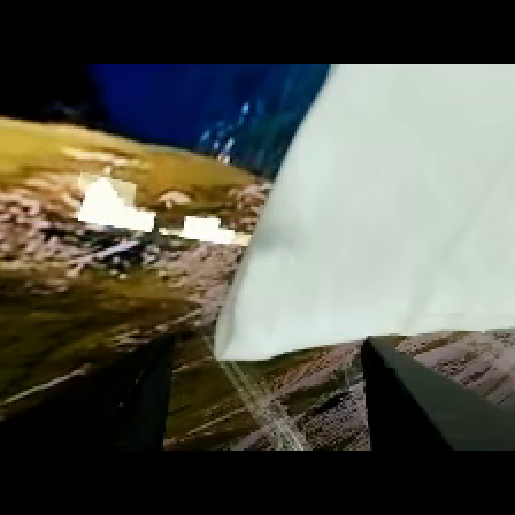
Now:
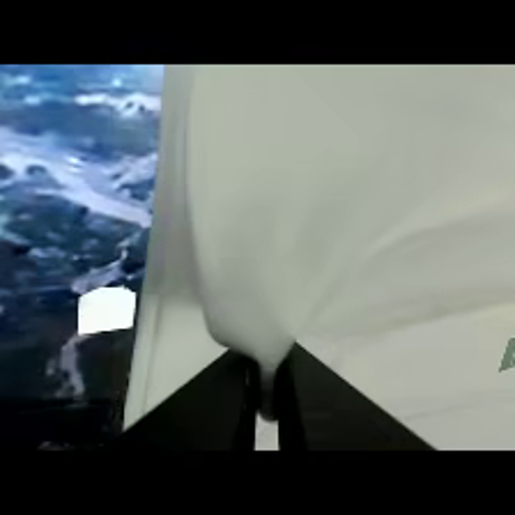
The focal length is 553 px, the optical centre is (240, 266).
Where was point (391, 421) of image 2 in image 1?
on the gripper
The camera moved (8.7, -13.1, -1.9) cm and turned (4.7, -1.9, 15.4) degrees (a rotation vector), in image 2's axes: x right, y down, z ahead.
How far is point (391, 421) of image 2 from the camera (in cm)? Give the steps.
Match in image 1: it moves with the camera, so can't triangulate
Depth by eye ≈ 11.9 cm
